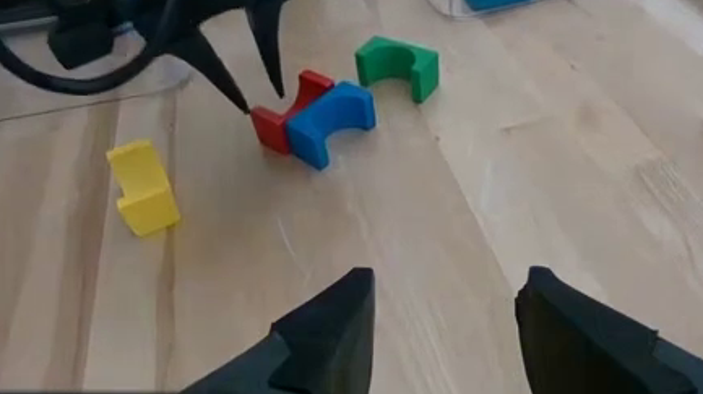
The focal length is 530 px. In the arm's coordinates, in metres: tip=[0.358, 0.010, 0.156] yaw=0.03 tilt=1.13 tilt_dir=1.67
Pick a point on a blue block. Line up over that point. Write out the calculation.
Blue block: pixel (343, 109)
Spot straight below the gripper: below the image
Offset right in the image: about -0.075 m
Offset up in the image: about 0.247 m
Image right, in the arm's axes = (cos(yaw), sin(yaw)) = (cos(0.03), sin(0.03)) = (1.000, 0.030)
Image up, in the arm's axes = (-sin(yaw), cos(yaw)) = (-0.030, 1.000)
Move = offset right * image right + offset up * image up = -0.075 * (1.000, 0.030) + 0.247 * (-0.030, 1.000) = (-0.082, 0.245) m
Target = tip + move = (0.358, 0.010) + (-0.082, 0.245) = (0.276, 0.255) m
Distance to move = sqrt((-0.082)^2 + 0.245^2) = 0.258 m
Lined up before moving (within 0.02 m)? 0.258 >= 0.02, so no
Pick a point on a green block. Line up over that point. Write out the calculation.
Green block: pixel (390, 57)
Spot straight below the gripper: below the image
Offset right in the image: about -0.041 m
Offset up in the image: about 0.308 m
Image right, in the arm's axes = (cos(yaw), sin(yaw)) = (cos(0.03), sin(0.03)) = (1.000, 0.030)
Image up, in the arm's axes = (-sin(yaw), cos(yaw)) = (-0.030, 1.000)
Move = offset right * image right + offset up * image up = -0.041 * (1.000, 0.030) + 0.308 * (-0.030, 1.000) = (-0.050, 0.307) m
Target = tip + move = (0.358, 0.010) + (-0.050, 0.307) = (0.308, 0.317) m
Distance to move = sqrt((-0.050)^2 + 0.307^2) = 0.311 m
Lined up before moving (within 0.02 m)? 0.311 >= 0.02, so no
